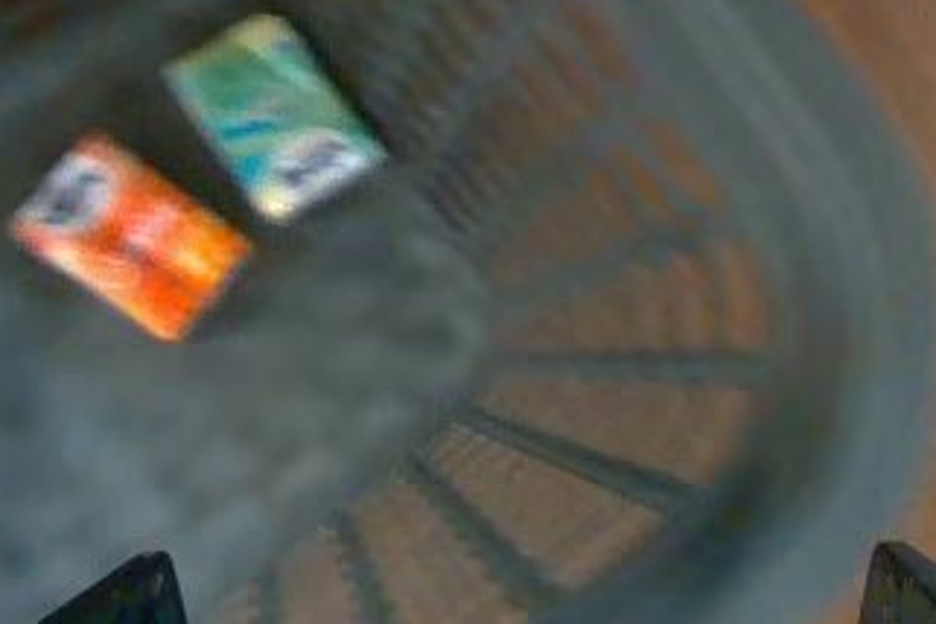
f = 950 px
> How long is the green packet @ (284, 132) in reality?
7.9 centimeters
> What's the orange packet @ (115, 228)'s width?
4.9 centimeters
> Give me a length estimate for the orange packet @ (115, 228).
8.0 centimeters
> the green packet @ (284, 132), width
5.4 centimeters
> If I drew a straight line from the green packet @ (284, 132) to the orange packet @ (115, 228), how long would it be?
7.6 centimeters
